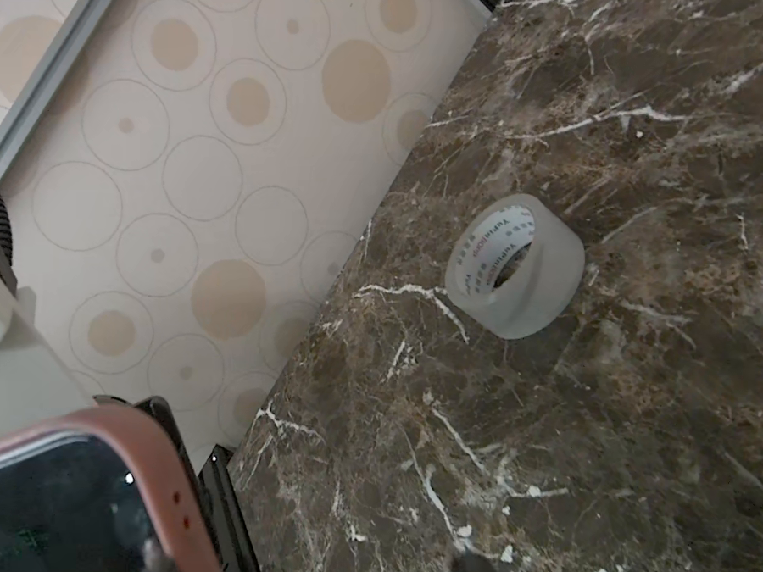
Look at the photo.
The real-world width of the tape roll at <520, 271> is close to 101 millimetres.
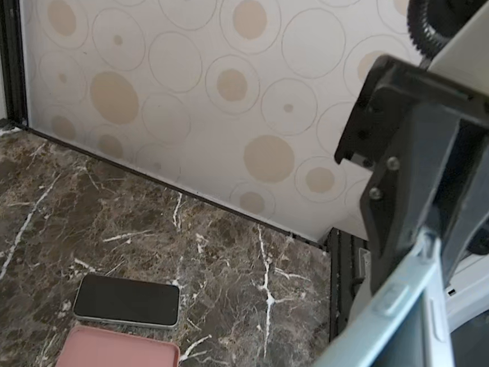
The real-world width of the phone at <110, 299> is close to 64 millimetres.
